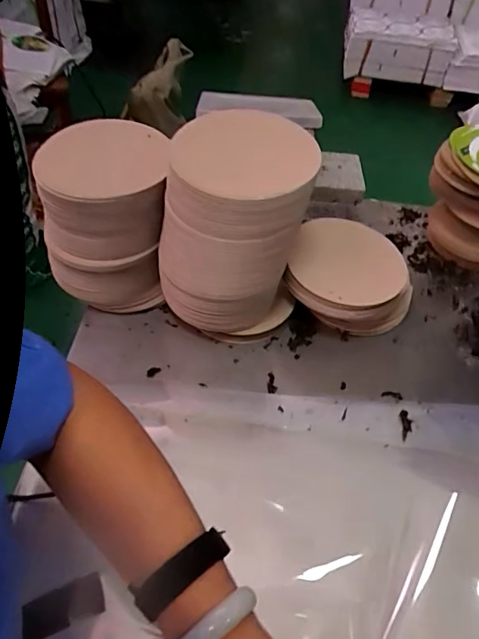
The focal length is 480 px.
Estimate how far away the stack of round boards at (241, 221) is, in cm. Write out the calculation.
Edges: (236, 109), (236, 334)
True size ~ 27.0 cm
Size in the image = 334 - 109 = 225 px
Depth = focal length * true size / size in the image = 480 * 27.0 / 225 = 57.6 cm
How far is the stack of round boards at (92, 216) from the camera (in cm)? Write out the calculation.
Edges: (101, 119), (101, 310)
True size ~ 24.8 cm
Size in the image = 310 - 119 = 191 px
Depth = focal length * true size / size in the image = 480 * 24.8 / 191 = 62.3 cm
